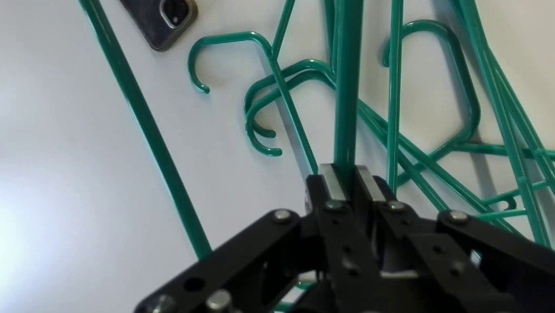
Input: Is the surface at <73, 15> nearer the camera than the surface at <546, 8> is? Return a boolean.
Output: false
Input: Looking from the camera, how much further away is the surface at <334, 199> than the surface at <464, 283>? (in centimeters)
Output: 4.8
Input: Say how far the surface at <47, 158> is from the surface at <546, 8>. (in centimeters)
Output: 63.4
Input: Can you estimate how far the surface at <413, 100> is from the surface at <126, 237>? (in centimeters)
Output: 42.9
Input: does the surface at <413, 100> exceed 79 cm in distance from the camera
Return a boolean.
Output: false
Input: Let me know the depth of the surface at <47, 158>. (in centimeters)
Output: 55.4
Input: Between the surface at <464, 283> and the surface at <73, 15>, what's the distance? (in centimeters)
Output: 53.2
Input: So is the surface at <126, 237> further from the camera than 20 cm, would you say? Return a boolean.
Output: true
